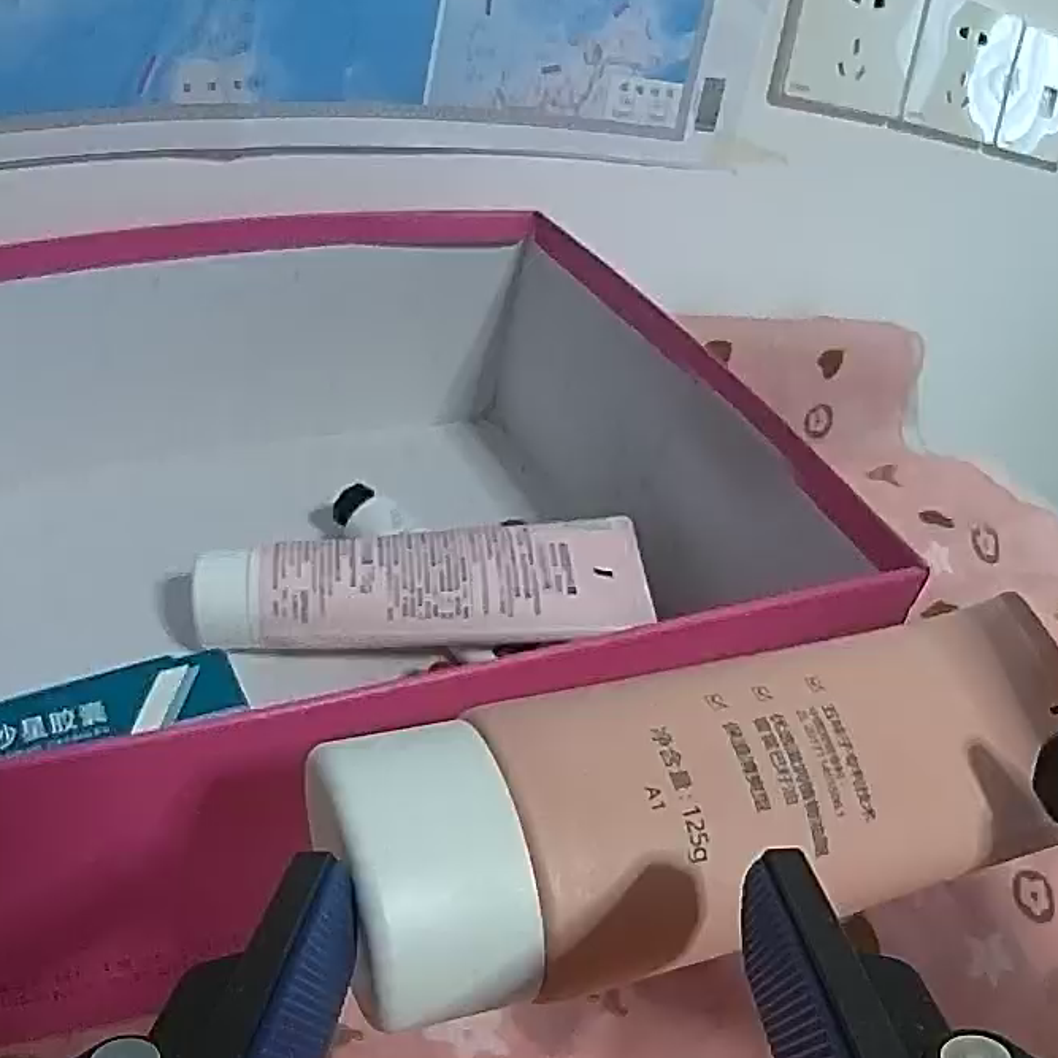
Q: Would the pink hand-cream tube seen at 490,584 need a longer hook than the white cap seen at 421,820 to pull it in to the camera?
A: yes
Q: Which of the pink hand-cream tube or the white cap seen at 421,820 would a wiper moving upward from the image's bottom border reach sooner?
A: the white cap
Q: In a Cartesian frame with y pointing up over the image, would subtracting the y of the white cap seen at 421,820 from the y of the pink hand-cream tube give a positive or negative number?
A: positive
